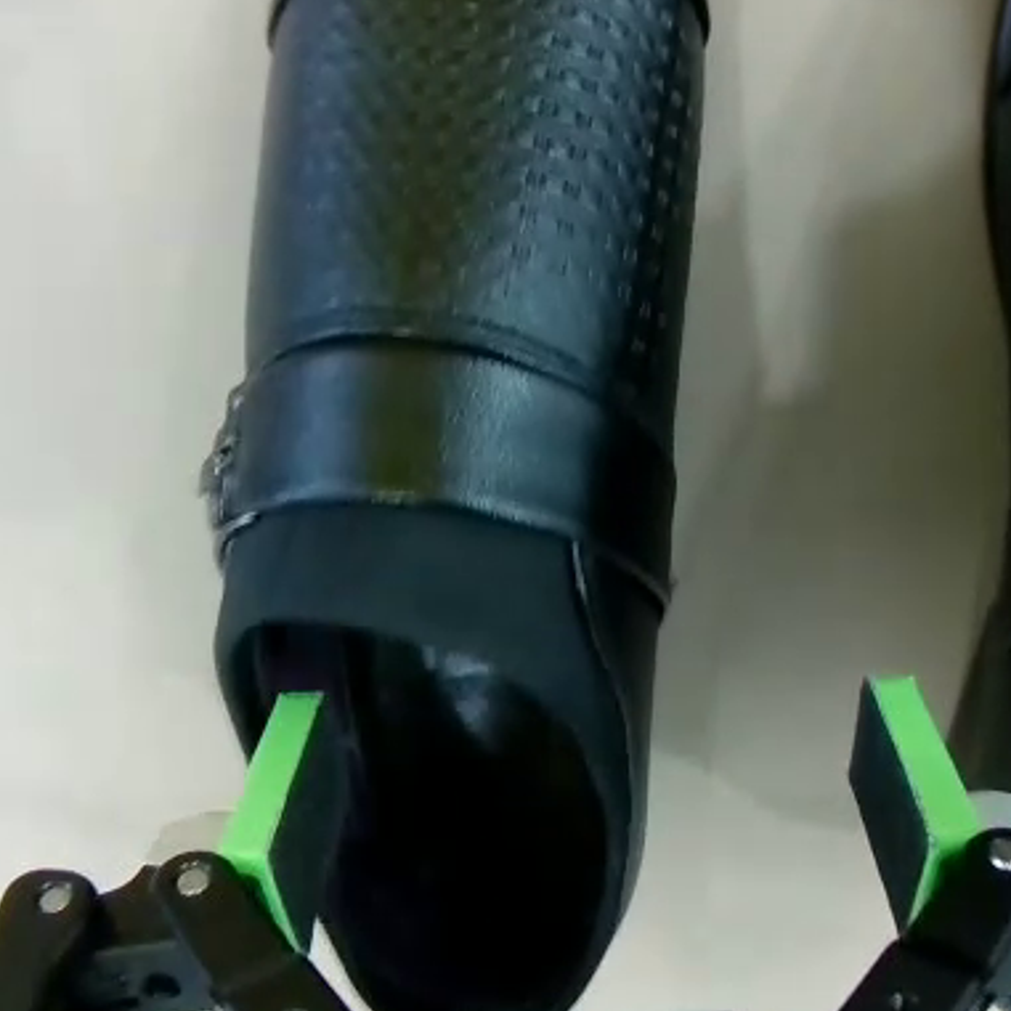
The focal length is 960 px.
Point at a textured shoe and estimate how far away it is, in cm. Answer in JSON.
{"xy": [444, 455], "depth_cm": 12.8}
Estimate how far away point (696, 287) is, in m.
0.199
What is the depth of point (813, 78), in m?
0.181
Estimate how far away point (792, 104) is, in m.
0.184
